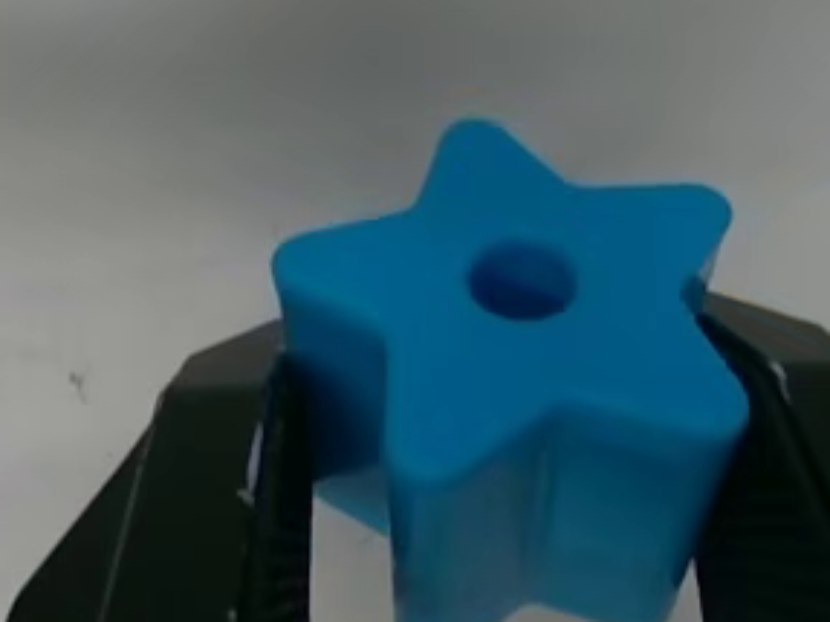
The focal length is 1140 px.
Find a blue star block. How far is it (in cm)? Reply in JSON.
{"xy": [522, 386], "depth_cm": 7.5}
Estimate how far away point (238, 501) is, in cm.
6.7
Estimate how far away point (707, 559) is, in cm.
8.3
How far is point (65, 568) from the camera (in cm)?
6.6
